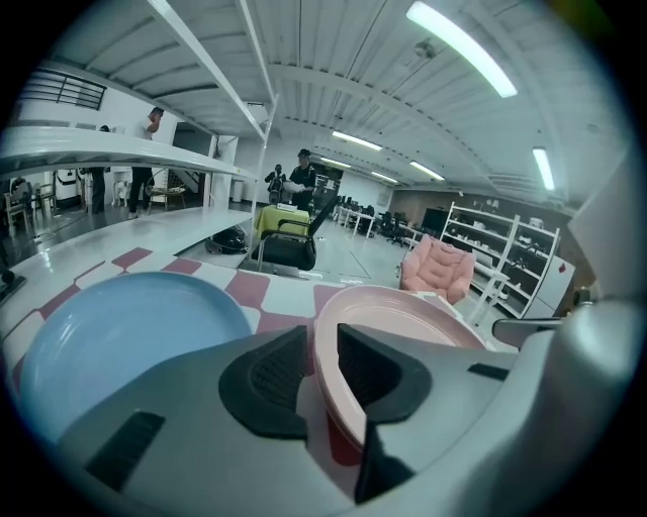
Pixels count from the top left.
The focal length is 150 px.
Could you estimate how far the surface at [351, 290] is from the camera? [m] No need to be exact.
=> 0.22 m
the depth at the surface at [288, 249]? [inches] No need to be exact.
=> 49 in
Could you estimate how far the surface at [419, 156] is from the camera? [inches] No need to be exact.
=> 132 in
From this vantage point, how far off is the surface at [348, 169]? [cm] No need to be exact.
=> 513 cm
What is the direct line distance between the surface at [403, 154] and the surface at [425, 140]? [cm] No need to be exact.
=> 124 cm
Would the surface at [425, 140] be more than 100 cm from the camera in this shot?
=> yes
